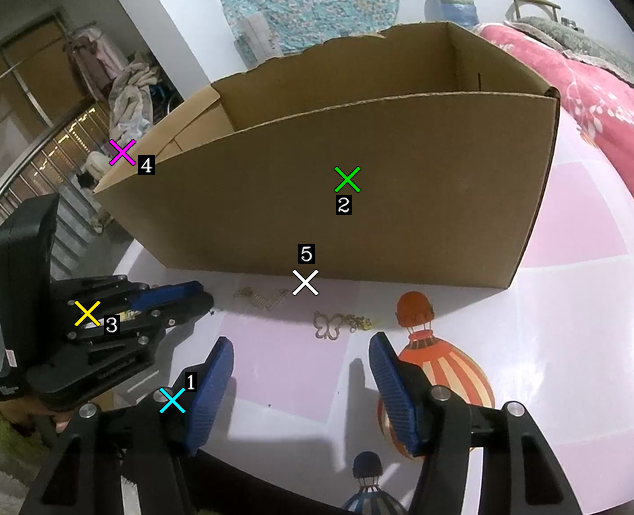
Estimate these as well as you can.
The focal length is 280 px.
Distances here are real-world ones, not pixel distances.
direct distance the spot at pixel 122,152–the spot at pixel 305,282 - 162.0 centimetres
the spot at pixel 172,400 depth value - 6.8 centimetres
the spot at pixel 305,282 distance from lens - 18.1 centimetres
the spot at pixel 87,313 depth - 14.5 centimetres
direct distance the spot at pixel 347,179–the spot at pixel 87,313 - 19.4 centimetres
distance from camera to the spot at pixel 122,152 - 120.2 centimetres
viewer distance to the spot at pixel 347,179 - 10.1 centimetres
